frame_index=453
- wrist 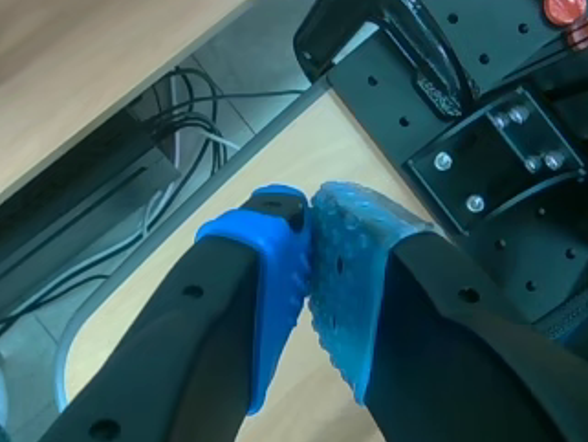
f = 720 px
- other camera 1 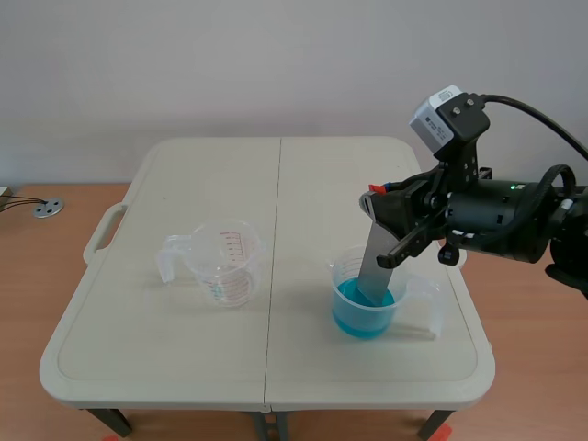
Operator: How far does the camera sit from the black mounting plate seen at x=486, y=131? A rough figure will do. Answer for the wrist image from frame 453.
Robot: 41 cm.
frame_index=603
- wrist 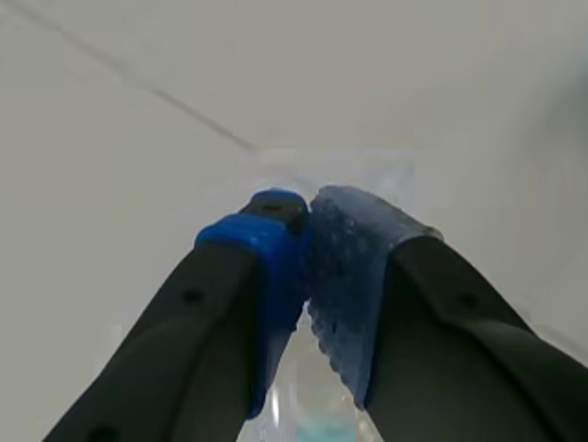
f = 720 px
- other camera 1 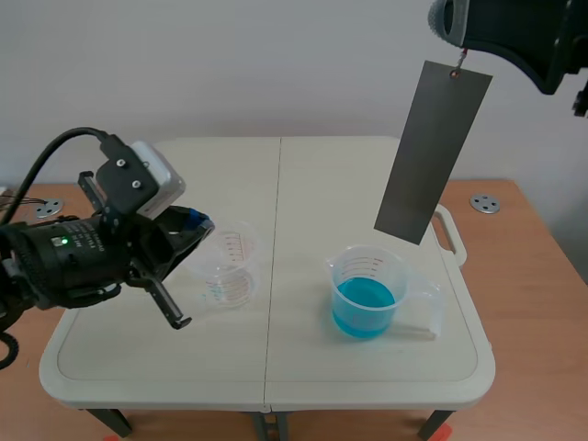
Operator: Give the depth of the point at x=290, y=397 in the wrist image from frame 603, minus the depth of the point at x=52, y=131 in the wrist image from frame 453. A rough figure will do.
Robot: -16 cm.
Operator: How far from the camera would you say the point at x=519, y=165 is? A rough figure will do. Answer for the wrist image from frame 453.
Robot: 41 cm.
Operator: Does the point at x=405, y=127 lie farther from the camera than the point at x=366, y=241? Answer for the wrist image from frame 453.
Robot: Yep.
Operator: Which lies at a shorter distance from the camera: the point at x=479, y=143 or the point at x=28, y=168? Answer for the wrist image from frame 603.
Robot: The point at x=479, y=143.
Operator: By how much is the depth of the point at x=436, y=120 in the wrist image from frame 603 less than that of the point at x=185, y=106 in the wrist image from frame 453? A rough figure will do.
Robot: 68 cm.
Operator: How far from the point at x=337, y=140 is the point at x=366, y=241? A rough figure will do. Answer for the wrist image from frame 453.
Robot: 32 cm.
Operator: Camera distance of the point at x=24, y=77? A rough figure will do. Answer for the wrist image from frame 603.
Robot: 38 cm.
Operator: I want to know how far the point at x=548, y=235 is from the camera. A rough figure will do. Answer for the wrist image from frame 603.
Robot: 26 cm.
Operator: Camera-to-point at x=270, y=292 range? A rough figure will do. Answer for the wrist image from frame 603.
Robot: 10 cm.
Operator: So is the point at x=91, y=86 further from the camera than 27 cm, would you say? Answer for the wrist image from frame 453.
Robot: Yep.
